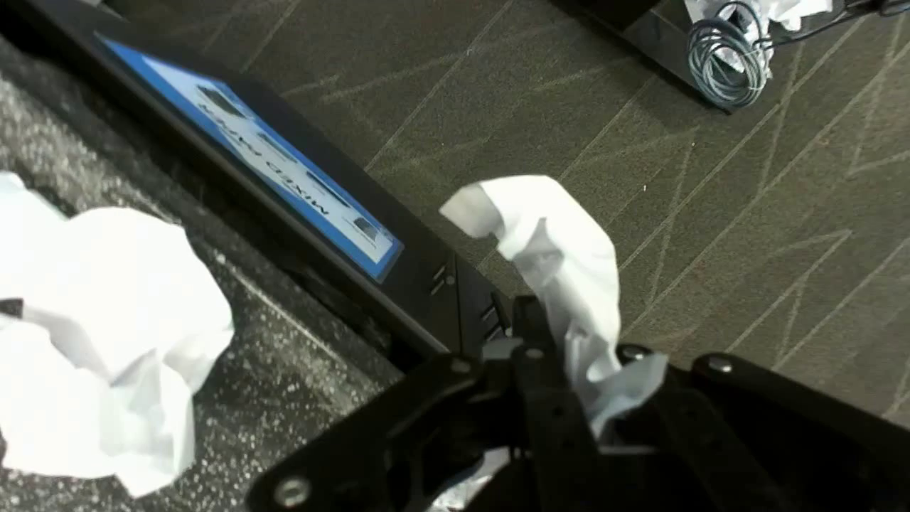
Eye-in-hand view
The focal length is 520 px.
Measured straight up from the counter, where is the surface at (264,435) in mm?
Measured up from the counter, the surface at (264,435) is at 0 mm.
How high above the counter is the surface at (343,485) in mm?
Relative to the counter, the height of the surface at (343,485) is 153 mm.
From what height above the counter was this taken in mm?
The lens's height over the counter is 230 mm.
